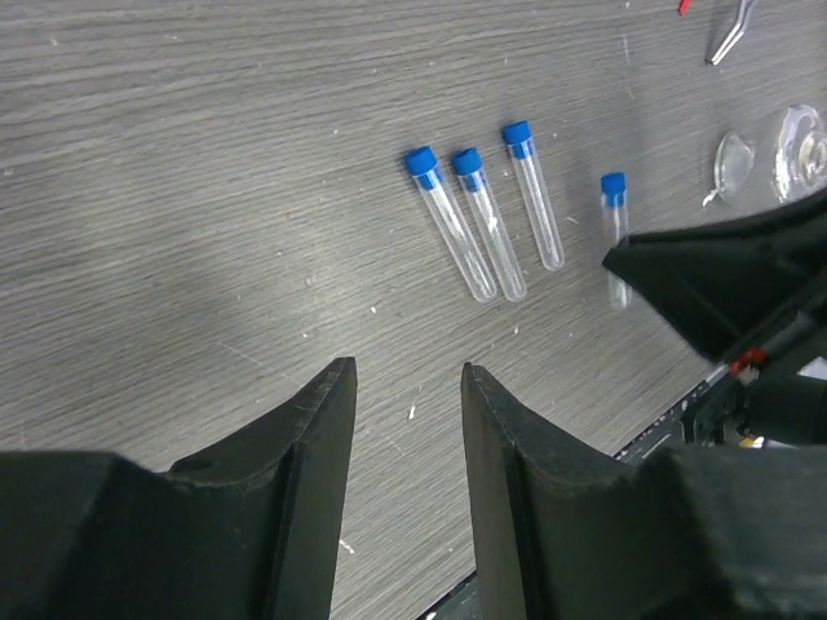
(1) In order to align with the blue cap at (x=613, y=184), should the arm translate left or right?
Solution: right
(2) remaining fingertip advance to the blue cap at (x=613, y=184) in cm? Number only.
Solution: 14
